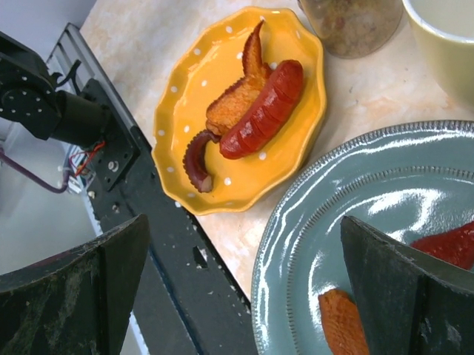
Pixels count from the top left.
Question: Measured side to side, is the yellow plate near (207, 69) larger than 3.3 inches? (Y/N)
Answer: Y

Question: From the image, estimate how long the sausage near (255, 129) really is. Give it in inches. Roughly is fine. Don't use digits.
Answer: four inches

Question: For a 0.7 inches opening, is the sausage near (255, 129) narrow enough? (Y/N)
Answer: N

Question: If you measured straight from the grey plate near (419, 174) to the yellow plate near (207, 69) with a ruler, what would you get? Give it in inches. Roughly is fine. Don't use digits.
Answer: nine inches

